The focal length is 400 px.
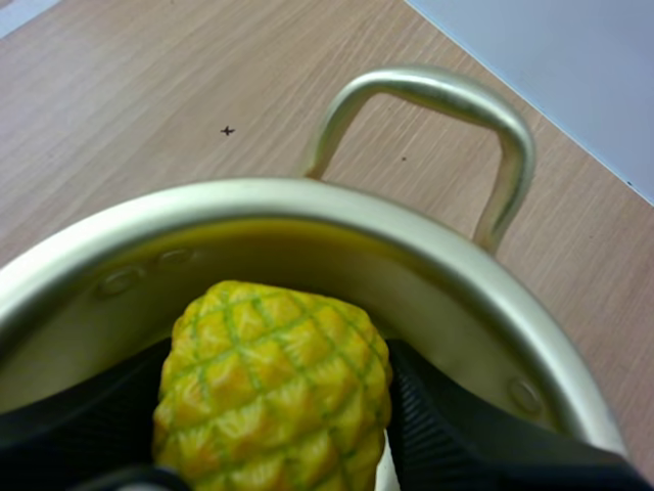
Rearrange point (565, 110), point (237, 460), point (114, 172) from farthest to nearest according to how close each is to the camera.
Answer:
point (565, 110), point (114, 172), point (237, 460)

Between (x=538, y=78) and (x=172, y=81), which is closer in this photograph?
(x=172, y=81)

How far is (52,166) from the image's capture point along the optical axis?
16.2cm

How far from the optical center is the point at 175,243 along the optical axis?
9.2cm

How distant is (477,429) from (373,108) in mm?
153

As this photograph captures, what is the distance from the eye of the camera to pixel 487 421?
7.1 cm

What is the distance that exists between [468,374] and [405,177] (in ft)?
0.313

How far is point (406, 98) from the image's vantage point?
3.48 inches

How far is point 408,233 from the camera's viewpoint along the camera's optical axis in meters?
0.092

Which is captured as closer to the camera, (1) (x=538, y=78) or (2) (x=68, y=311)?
(2) (x=68, y=311)

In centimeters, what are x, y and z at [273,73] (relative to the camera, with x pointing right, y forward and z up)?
(-2.6, 18.5, 8.3)

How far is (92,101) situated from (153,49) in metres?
0.037

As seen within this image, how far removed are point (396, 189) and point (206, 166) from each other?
8.4 centimetres

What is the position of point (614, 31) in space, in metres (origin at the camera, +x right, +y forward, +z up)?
(0.157, 0.216, 0.120)

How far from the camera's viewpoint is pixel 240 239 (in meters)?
0.097

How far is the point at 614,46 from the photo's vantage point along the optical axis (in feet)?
0.701

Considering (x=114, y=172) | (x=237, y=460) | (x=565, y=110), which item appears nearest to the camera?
(x=237, y=460)

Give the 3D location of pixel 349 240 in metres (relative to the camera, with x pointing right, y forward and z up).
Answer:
(0.005, 0.095, 0.002)

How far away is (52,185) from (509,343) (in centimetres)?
17.6

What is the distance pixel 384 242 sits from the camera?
93 millimetres

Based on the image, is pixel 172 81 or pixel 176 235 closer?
pixel 176 235

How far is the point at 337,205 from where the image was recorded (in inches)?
3.60
